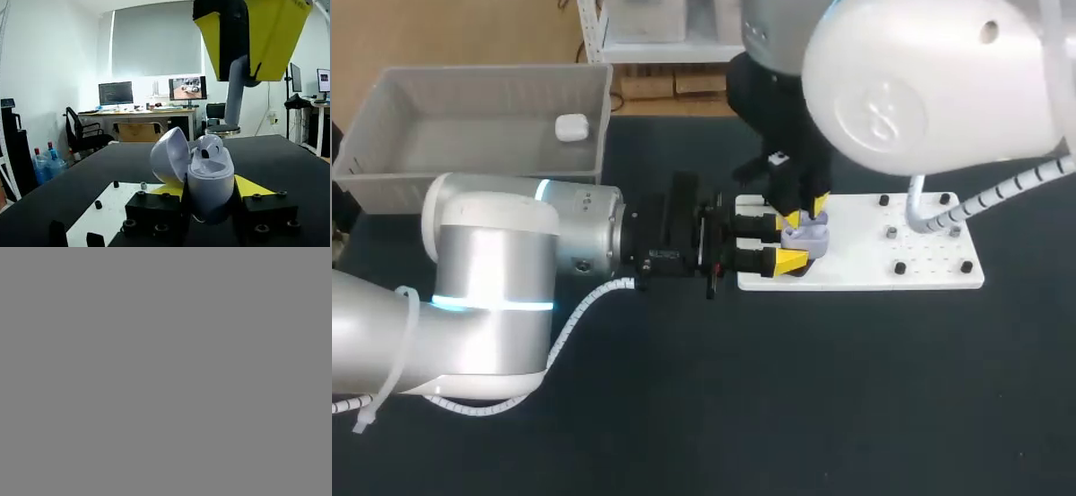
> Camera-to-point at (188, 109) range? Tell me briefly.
2.30 metres or so.
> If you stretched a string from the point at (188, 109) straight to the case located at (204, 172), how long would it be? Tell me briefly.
roughly 2.23 metres
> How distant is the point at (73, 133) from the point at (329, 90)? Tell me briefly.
Roughly 3.47 metres.
